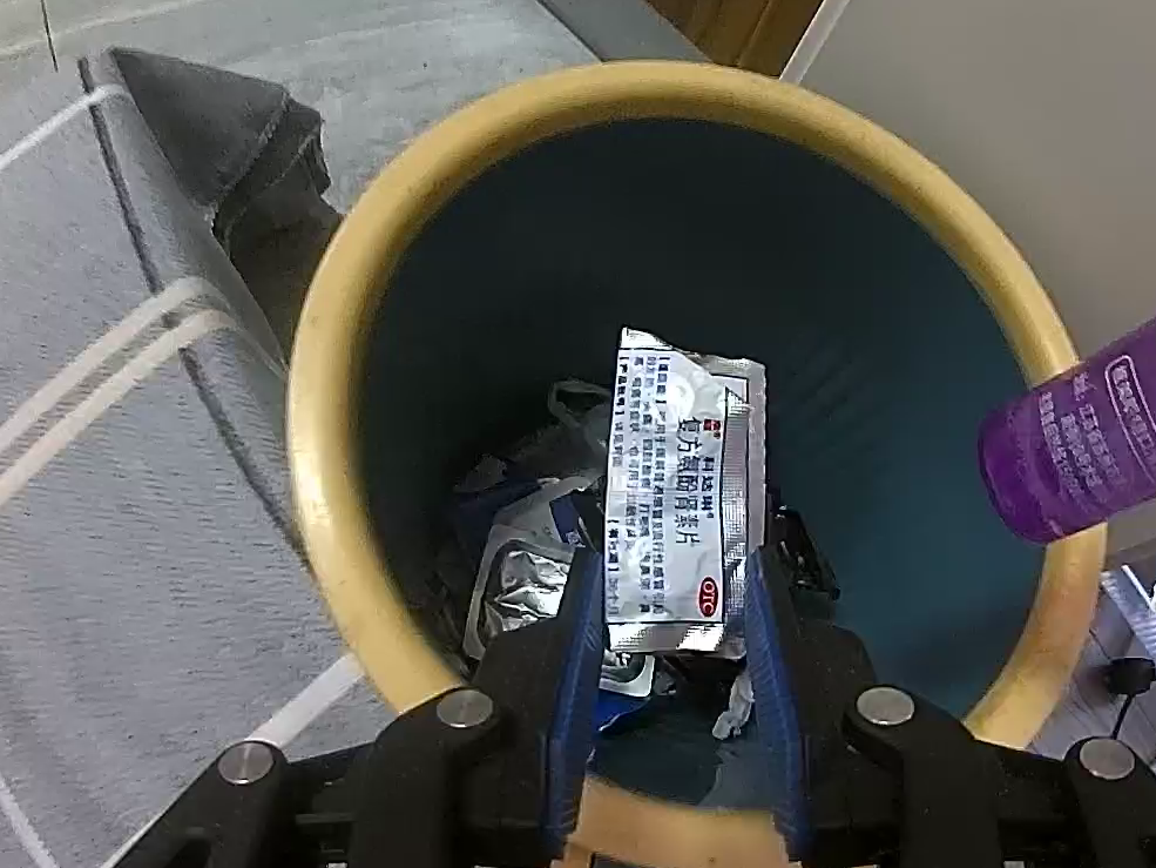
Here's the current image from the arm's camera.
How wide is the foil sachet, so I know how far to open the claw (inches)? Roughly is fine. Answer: 1 inch
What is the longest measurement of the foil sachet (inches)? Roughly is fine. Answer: 2 inches
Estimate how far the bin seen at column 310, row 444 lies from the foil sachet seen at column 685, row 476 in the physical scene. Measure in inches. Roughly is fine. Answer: 4 inches
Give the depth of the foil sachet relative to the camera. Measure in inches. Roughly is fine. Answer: 5 inches
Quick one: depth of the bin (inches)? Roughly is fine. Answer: 6 inches
